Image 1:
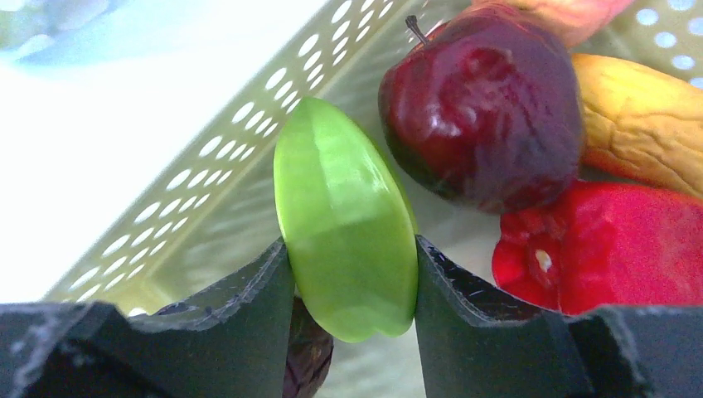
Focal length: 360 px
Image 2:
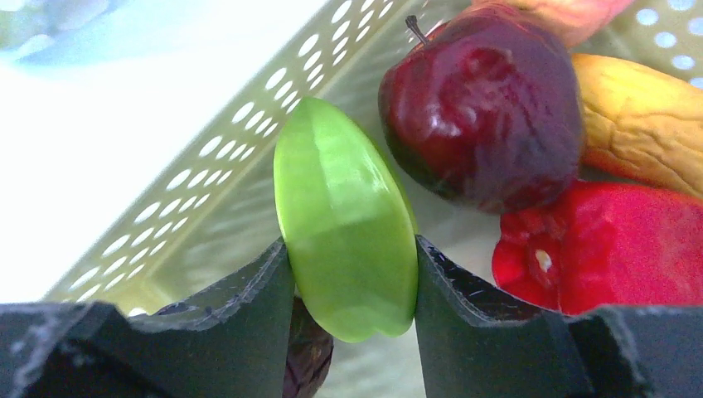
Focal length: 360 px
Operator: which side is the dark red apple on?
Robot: right
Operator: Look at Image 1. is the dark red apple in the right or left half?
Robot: right
